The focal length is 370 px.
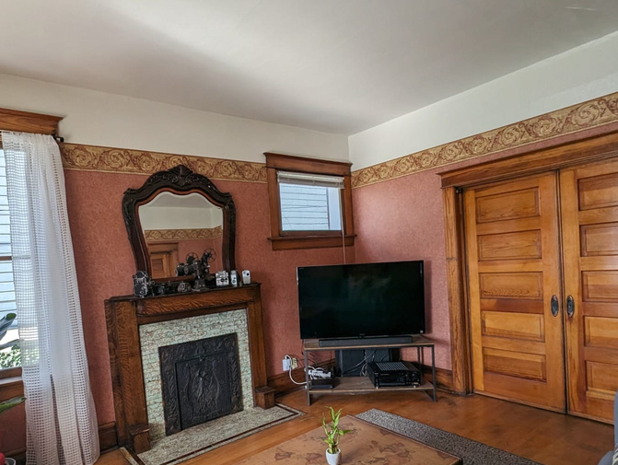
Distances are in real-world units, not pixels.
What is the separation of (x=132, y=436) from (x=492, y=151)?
3.80m

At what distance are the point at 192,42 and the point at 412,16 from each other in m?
1.33

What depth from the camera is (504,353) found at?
11.3 ft

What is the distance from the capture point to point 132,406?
103 inches

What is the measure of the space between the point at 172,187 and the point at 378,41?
75.1 inches

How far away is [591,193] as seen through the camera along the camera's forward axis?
3081 millimetres

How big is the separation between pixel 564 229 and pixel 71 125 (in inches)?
153

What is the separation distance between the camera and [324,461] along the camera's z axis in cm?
164

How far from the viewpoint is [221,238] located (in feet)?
11.4

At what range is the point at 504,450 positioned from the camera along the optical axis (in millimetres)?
2489

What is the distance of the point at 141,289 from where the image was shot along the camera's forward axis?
282 centimetres

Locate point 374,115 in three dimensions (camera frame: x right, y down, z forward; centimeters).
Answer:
(63, -115, 409)

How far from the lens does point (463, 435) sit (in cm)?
272

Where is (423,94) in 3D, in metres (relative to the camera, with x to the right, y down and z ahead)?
(0.99, -1.20, 3.68)

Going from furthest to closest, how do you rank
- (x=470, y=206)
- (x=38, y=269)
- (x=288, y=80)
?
1. (x=470, y=206)
2. (x=288, y=80)
3. (x=38, y=269)

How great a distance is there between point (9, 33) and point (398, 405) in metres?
3.90

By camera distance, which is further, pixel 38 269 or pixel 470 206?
pixel 470 206

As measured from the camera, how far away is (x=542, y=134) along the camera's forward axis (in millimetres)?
3293

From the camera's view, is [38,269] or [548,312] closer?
[38,269]

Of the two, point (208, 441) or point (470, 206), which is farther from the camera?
point (470, 206)

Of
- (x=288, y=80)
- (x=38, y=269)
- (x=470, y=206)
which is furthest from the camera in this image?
(x=470, y=206)

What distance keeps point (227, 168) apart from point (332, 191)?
139 cm

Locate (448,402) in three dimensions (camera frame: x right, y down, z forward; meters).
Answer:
(1.24, 1.57, 3.36)
